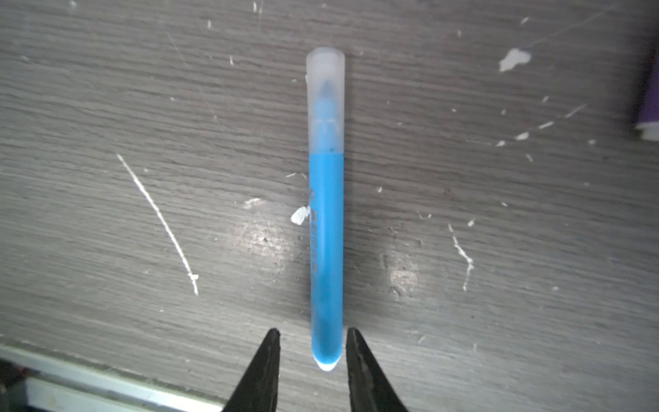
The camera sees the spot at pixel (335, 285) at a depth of 101 mm.
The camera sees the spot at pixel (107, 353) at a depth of 143 mm.
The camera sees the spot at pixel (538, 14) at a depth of 85 mm.
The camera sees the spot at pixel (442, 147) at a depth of 98 mm.
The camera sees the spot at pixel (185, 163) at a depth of 113 mm.
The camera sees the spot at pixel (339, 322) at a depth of 106 mm.
